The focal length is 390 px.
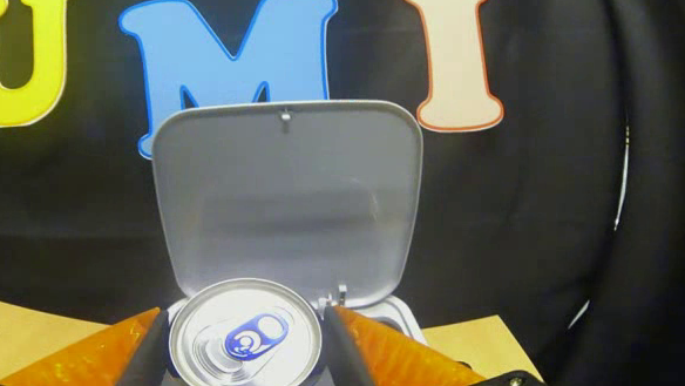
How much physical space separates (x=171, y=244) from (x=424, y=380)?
9.27 inches

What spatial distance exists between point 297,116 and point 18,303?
0.756m

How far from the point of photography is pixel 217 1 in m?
0.459

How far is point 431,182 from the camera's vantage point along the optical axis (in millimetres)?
605

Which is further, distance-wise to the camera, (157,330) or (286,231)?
(286,231)

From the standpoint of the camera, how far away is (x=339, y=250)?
0.962 feet

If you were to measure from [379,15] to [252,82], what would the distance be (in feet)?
0.748

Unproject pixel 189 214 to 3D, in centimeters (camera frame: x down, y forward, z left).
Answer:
(1.9, 25.9, 11.1)

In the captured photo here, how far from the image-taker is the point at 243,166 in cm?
24.9

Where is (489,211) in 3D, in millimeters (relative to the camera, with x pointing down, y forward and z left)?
(43, 639, -267)

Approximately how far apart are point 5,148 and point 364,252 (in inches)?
23.96

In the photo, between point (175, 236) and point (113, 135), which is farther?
point (113, 135)

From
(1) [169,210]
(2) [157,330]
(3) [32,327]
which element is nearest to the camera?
(2) [157,330]

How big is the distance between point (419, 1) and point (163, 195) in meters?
0.504

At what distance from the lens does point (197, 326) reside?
12.4 cm

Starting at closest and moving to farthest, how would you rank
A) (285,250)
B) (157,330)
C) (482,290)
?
(157,330) < (285,250) < (482,290)

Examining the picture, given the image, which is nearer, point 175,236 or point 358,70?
point 175,236

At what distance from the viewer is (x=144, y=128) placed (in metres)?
0.496

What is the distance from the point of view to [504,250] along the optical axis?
66.6 centimetres

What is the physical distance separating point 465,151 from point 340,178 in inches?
15.62

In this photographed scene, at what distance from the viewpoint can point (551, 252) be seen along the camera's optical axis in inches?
26.79

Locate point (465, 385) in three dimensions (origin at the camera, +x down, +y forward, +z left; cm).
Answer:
(6.0, 8.8, -3.8)

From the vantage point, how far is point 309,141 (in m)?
0.250
